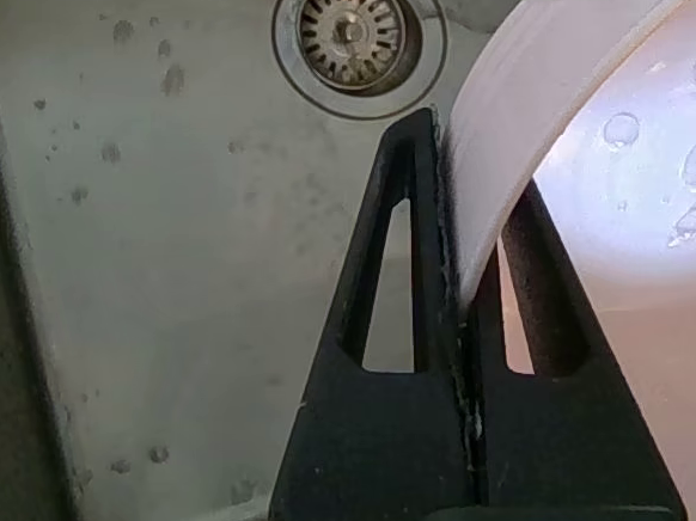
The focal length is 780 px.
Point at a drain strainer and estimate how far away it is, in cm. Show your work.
Pixel: (358, 30)
Edges: (274, 35), (443, 35)
Size in pixels = 443 - 274 = 169 px
Real size ~ 11.3 cm
Distance = focal length * real size / size in pixels = 780 * 11.3 / 169 = 52.2 cm
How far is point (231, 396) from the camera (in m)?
0.458
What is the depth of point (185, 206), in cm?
47.7
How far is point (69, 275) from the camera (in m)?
0.458
